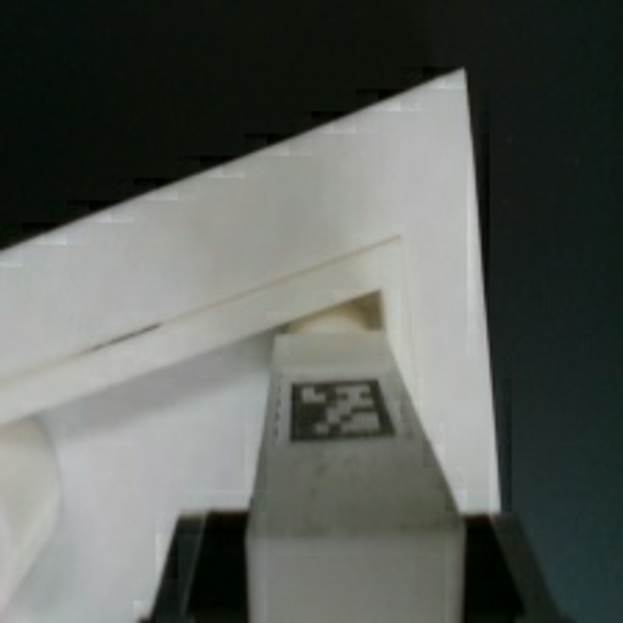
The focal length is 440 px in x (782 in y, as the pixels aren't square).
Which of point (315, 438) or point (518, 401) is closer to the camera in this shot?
point (315, 438)

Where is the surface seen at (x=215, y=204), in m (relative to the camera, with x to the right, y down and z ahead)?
(-0.027, -0.015, 0.116)

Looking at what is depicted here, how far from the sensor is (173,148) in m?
0.142

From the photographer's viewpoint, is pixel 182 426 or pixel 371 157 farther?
pixel 182 426

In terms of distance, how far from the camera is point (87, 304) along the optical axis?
12.1 cm

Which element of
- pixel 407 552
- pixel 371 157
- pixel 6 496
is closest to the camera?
pixel 407 552

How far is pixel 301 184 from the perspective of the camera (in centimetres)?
11.5

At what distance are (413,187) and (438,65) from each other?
0.118ft

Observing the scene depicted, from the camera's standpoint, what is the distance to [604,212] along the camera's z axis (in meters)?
0.143

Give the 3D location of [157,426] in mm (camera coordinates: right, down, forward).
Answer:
(-55, 24, 153)

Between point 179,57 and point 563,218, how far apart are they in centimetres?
12.6

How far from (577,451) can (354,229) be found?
9.8 cm

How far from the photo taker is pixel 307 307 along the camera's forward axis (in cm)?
12.0

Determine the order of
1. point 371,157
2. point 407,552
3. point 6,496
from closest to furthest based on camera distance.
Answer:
point 407,552
point 371,157
point 6,496

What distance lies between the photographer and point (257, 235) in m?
0.117

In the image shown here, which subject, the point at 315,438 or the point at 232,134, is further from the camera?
the point at 232,134

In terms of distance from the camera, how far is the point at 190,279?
11.9 centimetres

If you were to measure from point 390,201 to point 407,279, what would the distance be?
1.3 centimetres

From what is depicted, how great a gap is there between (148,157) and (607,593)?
7.25 inches

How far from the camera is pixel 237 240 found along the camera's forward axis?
0.118 meters

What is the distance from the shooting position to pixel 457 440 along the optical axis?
0.402 feet

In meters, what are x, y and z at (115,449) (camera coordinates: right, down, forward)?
(-0.070, 0.028, 0.154)
